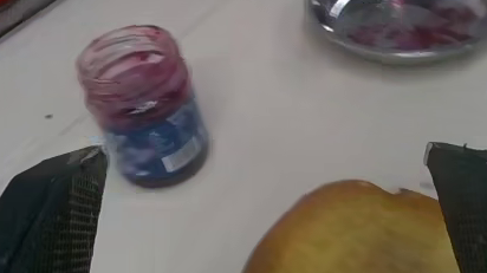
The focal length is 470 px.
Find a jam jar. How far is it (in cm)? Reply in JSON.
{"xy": [134, 78], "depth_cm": 22.7}
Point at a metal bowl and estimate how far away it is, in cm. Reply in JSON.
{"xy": [400, 7], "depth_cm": 35.9}
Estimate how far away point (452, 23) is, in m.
0.331
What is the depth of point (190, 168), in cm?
27.2
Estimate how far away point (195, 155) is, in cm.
26.8
